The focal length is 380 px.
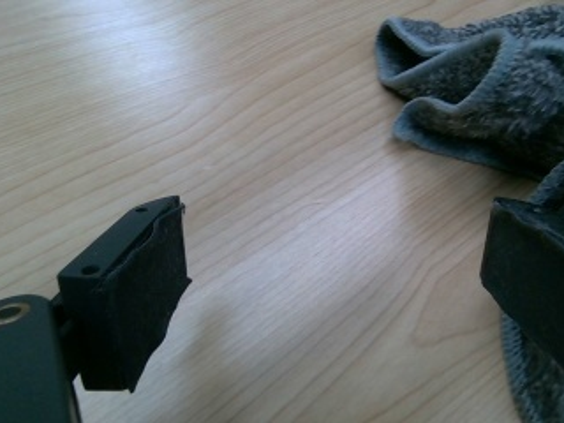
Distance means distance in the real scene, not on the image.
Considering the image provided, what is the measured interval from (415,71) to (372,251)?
8.4 centimetres

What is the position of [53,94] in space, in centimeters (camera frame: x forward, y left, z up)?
(17.3, 10.2, 5.2)

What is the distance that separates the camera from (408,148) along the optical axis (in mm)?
159

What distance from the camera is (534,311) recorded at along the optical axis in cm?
7.9

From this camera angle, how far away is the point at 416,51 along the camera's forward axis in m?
0.176

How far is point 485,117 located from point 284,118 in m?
0.080

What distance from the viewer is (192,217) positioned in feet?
0.464

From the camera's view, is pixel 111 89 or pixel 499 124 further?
pixel 111 89

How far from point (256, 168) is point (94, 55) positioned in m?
0.105

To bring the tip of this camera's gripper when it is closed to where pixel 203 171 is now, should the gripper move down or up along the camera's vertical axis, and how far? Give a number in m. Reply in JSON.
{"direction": "up", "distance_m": 0.023}

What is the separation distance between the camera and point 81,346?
0.069 metres

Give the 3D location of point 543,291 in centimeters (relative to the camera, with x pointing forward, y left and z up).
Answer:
(7.6, -5.3, -1.6)

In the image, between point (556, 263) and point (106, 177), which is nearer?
point (556, 263)

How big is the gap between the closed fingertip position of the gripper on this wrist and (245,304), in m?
0.036

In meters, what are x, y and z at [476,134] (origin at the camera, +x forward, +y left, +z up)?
(0.150, -0.078, 0.031)

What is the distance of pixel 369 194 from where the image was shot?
147mm

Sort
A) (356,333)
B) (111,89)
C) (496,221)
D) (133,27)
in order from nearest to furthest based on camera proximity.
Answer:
(496,221), (356,333), (111,89), (133,27)

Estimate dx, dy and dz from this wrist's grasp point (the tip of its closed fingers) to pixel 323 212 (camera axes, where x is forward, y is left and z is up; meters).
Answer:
(0.030, -0.002, 0.007)

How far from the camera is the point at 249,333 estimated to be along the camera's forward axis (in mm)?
120

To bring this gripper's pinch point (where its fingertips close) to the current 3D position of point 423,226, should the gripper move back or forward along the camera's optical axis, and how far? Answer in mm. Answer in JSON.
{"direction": "forward", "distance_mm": 27}

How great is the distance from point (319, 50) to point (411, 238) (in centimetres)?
11.0

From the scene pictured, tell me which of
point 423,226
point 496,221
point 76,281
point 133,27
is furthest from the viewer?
point 133,27

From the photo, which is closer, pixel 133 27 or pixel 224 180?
pixel 224 180

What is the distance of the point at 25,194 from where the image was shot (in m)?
0.146

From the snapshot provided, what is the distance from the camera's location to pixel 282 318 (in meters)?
0.122

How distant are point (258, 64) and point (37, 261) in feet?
0.412

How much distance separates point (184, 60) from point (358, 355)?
0.502 ft
